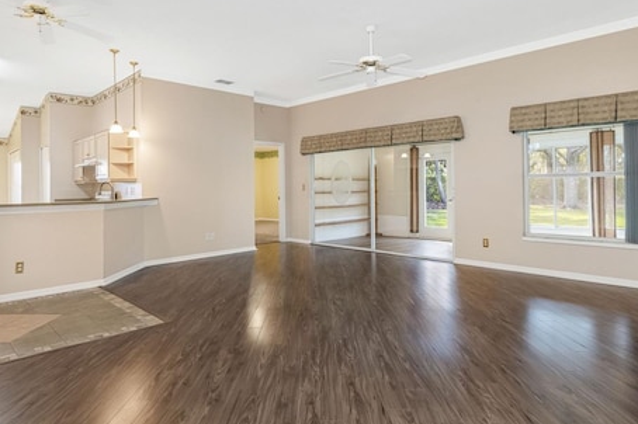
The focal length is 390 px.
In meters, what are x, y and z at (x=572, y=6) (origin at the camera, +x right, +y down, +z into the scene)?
(2.59, -2.12, 4.06)

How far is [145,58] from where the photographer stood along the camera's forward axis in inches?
201

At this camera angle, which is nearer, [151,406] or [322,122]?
[151,406]

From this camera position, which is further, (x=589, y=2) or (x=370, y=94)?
(x=370, y=94)

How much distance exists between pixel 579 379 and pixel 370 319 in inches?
60.1

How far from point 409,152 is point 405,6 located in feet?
9.90

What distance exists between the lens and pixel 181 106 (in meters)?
6.10

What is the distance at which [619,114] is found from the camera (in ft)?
14.8

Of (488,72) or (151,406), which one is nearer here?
(151,406)

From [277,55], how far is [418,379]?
4347 millimetres

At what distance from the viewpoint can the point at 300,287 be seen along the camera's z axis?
463 centimetres

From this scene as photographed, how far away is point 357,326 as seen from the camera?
3331 mm

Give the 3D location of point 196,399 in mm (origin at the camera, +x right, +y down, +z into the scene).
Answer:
(-674, 1015, 2172)

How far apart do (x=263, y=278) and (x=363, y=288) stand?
4.27ft

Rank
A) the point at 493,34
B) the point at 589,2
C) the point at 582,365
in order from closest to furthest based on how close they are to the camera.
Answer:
the point at 582,365
the point at 589,2
the point at 493,34

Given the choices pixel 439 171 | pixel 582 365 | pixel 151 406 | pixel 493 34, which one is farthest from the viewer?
pixel 439 171

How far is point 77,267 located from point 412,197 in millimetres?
5003

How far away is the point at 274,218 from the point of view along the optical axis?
1267cm

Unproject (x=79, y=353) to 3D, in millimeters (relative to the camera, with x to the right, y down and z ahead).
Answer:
(-1692, 989, 2761)

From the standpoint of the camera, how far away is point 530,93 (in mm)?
5145

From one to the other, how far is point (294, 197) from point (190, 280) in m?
3.68

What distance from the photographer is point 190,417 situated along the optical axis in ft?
6.55

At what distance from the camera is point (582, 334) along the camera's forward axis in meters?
3.16
